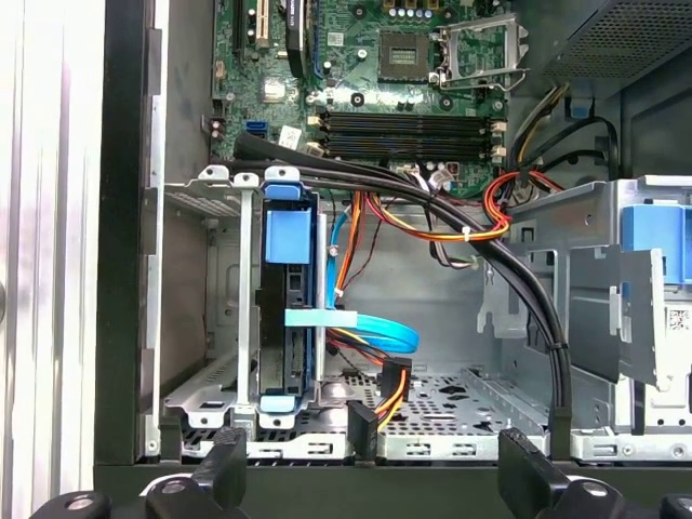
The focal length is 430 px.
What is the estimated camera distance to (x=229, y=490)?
118mm

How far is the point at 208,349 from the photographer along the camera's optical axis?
0.36 m

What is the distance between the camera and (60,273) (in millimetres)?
365

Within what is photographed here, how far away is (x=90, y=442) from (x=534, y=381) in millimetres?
368

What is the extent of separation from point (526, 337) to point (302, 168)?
0.20 meters

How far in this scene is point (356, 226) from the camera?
0.30m

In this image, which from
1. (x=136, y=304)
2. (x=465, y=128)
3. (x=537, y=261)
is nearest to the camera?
(x=136, y=304)

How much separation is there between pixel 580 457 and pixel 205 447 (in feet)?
0.59

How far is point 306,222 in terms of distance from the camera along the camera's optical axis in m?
0.21

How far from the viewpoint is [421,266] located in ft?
1.23

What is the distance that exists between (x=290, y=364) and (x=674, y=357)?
194 mm

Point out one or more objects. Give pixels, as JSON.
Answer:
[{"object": "blue cable", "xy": [380, 330]}]

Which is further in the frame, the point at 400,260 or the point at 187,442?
the point at 400,260

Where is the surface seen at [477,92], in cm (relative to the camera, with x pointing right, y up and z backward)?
(11.0, 14.4, -35.7)

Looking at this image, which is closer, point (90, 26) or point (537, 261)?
point (537, 261)

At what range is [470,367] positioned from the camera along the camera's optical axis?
1.215 feet

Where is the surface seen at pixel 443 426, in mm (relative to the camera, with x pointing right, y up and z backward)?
(55, -92, -240)

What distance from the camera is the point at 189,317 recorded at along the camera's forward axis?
314mm
